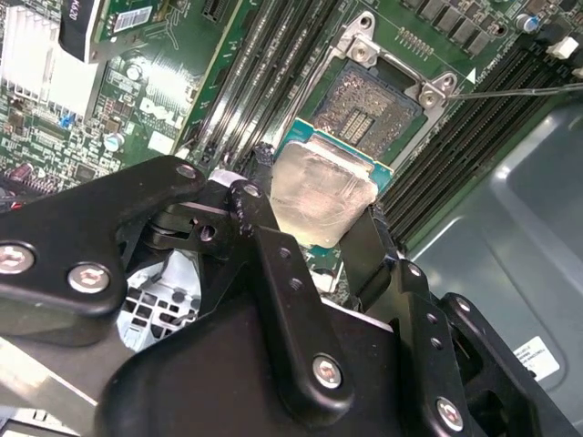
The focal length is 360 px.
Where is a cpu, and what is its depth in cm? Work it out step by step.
Pixel: (323, 191)
Edges: (273, 165), (360, 214)
Apparent size = sqrt((360 - 273)**2 + (214 - 165)**2) = 100 px
True size ~ 4.1 cm
Depth = focal length * true size / apparent size = 360 * 4.1 / 100 = 14.8 cm
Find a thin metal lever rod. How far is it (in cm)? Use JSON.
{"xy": [519, 92], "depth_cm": 19.4}
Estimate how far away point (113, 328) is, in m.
0.064
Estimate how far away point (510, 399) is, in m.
0.086
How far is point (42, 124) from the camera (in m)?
0.211
